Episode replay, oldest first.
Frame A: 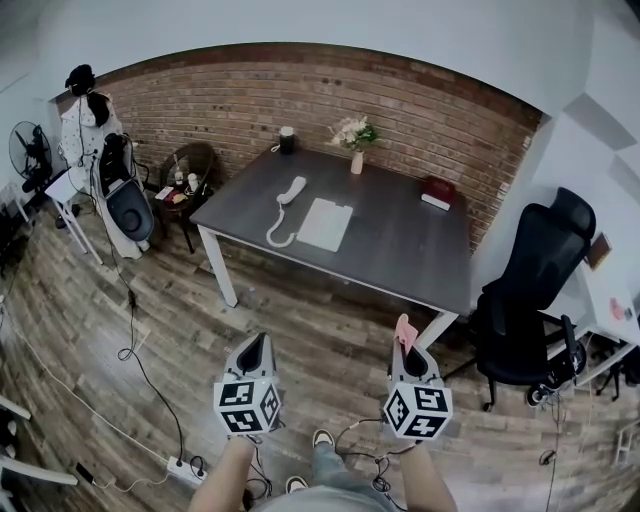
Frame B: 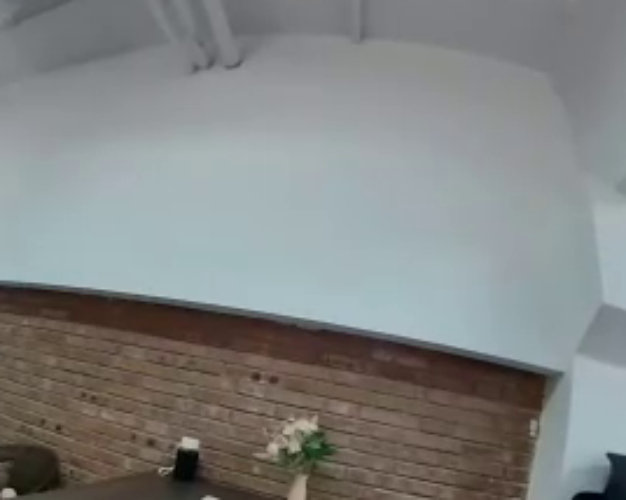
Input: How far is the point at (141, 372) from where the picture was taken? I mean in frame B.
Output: roughly 1.32 metres
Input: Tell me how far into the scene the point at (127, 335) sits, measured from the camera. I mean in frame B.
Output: roughly 1.41 metres
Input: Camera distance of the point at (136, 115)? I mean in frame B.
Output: roughly 1.87 metres
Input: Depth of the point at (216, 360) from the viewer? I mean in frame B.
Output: roughly 1.32 metres
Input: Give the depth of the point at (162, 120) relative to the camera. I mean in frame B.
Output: roughly 1.82 metres
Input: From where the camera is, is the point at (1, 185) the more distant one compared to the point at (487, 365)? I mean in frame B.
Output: yes
